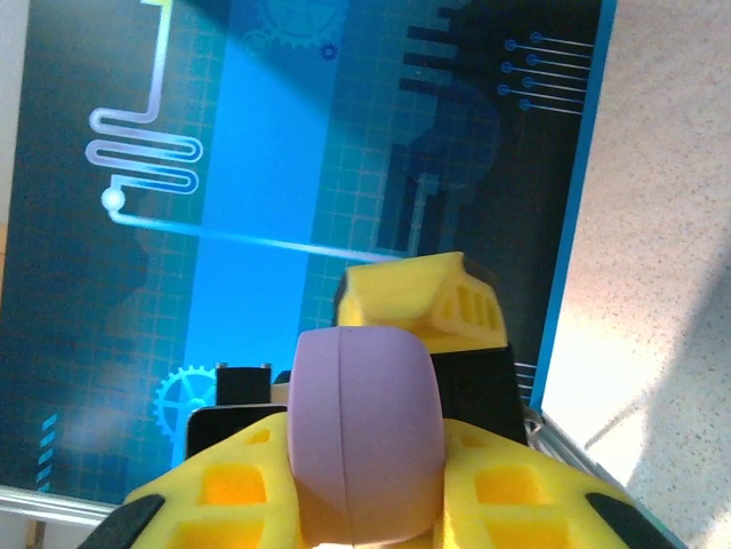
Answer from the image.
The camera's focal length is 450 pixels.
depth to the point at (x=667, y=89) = 0.489 meters
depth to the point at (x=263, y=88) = 0.744 meters
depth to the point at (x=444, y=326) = 0.111 meters
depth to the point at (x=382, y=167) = 0.745 meters
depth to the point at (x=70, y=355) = 0.783 meters
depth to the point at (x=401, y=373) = 0.074 meters
